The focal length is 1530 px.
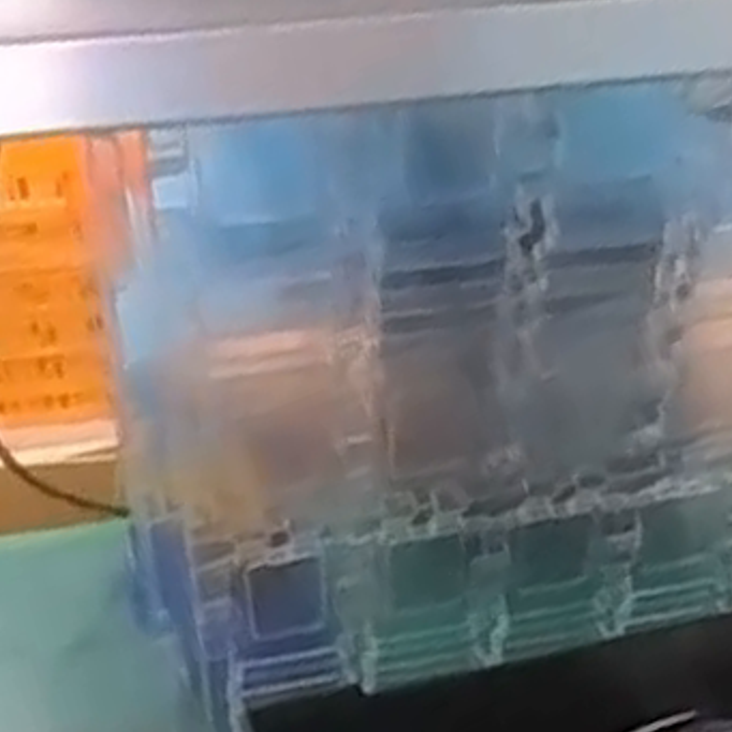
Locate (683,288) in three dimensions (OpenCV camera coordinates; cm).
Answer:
(8.8, -2.1, 41.8)

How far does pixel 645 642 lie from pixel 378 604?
11.8cm

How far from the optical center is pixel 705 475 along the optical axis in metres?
0.47

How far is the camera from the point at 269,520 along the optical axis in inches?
17.47

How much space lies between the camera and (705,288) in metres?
0.42

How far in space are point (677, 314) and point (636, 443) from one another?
49 millimetres

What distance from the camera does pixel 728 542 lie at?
1.644 feet

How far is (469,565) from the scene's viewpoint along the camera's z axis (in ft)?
1.59

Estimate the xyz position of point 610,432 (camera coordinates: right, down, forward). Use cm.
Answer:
(7.3, 2.0, 45.3)

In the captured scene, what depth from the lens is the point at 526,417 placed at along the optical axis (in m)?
0.44

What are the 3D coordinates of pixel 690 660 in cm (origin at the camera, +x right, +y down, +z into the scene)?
(11.9, 10.8, 54.7)

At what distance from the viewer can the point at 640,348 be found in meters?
0.43

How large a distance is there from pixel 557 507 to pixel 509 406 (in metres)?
0.05

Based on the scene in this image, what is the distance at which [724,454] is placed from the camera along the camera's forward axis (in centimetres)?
46.9

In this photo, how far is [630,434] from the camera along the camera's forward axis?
0.45 m

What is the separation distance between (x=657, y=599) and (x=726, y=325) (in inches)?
4.73
